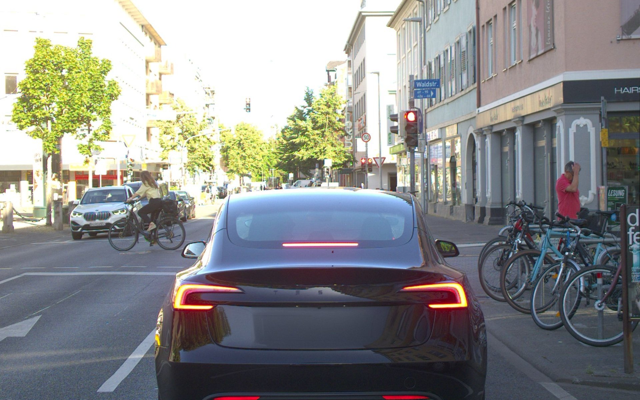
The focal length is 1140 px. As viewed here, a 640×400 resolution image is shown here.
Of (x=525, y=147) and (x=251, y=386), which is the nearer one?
(x=251, y=386)

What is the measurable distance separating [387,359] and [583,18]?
22846 millimetres

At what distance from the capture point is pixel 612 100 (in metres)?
26.8

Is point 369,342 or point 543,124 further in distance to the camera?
point 543,124

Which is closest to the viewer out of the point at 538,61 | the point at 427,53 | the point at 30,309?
the point at 30,309

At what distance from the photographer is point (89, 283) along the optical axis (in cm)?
1721

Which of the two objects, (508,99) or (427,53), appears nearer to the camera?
(508,99)

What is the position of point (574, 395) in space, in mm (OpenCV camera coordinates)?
(1815, 1399, 8080)

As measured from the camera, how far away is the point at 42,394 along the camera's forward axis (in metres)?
8.27

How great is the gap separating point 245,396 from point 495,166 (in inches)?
1337

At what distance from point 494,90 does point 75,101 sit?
1614 cm

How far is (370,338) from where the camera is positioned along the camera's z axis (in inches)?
225

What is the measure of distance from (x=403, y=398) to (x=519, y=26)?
97.4 ft

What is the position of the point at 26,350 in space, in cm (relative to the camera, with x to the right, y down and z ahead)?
(-263, 139, 1031)

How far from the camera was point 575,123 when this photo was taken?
27291mm

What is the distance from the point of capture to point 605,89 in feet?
88.4

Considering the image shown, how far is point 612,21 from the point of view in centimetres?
2696

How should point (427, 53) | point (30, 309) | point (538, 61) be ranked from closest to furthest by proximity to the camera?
point (30, 309)
point (538, 61)
point (427, 53)

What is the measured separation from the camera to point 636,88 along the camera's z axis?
2659 centimetres

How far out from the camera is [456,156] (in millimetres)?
48726

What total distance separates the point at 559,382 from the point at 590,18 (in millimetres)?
19796

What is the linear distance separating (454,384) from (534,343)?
16.7ft

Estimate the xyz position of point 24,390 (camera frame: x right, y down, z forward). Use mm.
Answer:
(-2193, 1443, 8526)
